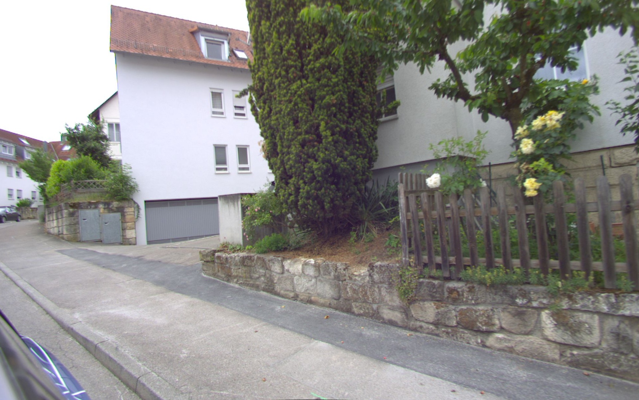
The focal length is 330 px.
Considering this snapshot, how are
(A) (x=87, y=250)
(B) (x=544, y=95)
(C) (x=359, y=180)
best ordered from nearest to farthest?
(B) (x=544, y=95), (C) (x=359, y=180), (A) (x=87, y=250)

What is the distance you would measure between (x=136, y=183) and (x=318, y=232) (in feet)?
39.1

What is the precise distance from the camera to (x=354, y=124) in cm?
466

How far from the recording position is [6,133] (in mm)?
47058

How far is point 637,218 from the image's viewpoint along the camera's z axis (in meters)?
2.32

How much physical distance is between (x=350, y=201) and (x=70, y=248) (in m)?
11.2

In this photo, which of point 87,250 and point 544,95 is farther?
point 87,250

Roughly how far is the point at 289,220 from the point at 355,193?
1.14 meters

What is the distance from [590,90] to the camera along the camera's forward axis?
2.48 metres

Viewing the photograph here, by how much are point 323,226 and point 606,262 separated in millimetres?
3359

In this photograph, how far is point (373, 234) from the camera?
5029 millimetres

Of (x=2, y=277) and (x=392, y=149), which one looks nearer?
(x=392, y=149)

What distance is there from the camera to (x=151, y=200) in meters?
14.8

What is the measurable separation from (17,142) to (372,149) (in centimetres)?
6092

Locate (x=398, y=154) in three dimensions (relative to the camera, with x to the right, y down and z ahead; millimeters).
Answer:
(1407, -725, 5567)

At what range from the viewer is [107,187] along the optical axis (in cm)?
1359

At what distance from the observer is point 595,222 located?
2463 mm

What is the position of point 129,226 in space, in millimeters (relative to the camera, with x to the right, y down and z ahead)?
(-7731, 1105, 13901)

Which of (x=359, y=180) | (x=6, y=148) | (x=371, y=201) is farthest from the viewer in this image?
(x=6, y=148)

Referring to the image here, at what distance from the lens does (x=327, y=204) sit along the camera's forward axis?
173 inches

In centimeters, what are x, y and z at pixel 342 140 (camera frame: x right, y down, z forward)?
(37, -74, 436)

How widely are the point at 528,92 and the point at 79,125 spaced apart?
1019 inches

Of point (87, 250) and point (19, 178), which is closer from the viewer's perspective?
point (87, 250)
